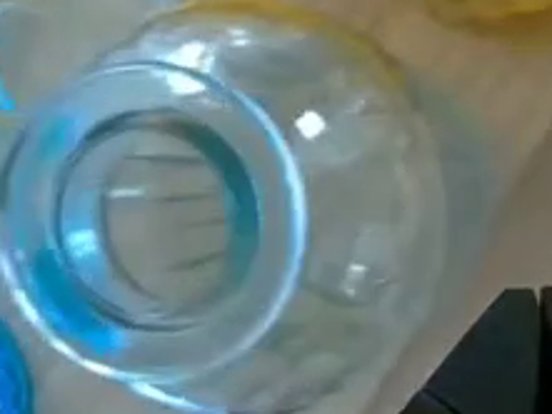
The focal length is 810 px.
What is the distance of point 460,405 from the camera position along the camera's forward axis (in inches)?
2.73

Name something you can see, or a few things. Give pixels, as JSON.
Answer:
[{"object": "clear round vase", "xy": [203, 205]}]

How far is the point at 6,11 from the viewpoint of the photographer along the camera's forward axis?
0.695 feet

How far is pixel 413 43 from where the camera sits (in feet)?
0.584

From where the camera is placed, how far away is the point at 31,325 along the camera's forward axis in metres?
0.217

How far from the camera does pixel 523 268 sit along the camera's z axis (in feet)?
0.704
